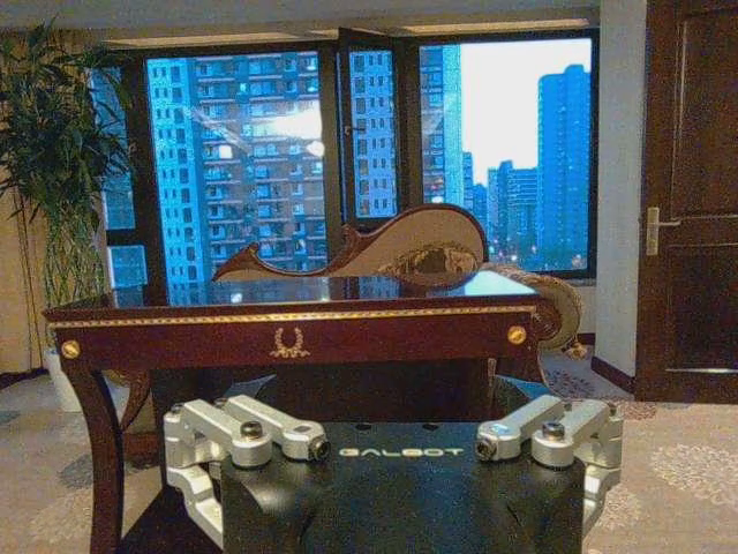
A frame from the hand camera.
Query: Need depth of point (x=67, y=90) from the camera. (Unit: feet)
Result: 7.5
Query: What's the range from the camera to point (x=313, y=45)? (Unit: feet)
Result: 9.5
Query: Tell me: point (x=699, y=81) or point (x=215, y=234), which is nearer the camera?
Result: point (x=699, y=81)
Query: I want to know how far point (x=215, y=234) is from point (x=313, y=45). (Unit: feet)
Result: 4.6
